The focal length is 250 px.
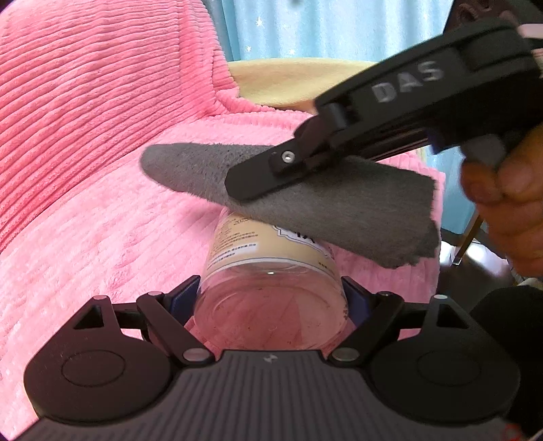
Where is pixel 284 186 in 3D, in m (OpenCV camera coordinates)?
(0.004, -0.018, 0.125)

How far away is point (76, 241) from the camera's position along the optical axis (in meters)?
0.253

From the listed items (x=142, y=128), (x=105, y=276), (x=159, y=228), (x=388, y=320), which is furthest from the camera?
(x=142, y=128)

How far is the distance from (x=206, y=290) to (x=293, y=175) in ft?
0.222

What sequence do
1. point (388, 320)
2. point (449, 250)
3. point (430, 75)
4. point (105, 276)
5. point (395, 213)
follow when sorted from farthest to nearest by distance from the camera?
point (449, 250), point (105, 276), point (395, 213), point (388, 320), point (430, 75)

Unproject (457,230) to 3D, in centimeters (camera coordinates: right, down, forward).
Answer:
(67.2, 3.0, 76.5)

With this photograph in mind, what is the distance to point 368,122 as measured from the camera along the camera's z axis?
2.77 inches

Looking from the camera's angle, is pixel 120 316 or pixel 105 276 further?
pixel 105 276

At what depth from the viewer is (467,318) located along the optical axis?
0.218ft

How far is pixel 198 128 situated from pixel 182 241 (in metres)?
0.389

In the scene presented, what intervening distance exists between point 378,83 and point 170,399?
0.329 ft

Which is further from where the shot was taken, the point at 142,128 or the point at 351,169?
the point at 142,128

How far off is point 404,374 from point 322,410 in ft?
0.077

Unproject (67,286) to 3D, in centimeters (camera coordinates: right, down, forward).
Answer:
(-22.4, 6.9, 19.7)

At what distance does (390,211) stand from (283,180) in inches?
2.06

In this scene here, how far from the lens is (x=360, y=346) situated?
0.209 feet

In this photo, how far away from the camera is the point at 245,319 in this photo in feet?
0.362

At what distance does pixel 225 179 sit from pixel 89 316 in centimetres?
9.6

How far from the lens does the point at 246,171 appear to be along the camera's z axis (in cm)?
12.8

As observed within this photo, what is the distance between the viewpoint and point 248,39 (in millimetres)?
625

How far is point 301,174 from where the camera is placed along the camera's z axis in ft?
0.389

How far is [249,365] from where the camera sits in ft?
0.187

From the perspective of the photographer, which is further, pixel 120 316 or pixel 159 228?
pixel 159 228
